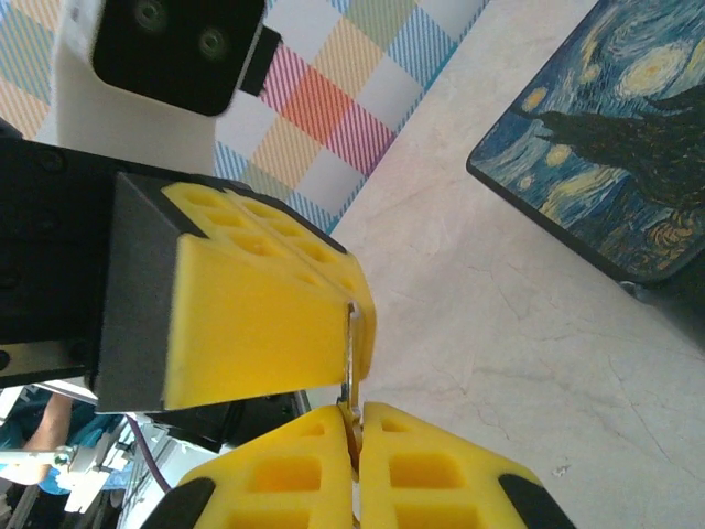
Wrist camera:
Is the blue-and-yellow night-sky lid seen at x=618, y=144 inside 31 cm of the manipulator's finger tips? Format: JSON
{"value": true}
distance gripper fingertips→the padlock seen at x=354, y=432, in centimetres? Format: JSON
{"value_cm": 1.7}
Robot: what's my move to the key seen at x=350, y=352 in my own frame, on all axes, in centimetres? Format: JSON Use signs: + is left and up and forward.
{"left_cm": 0.1, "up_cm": 2.1, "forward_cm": -0.1}
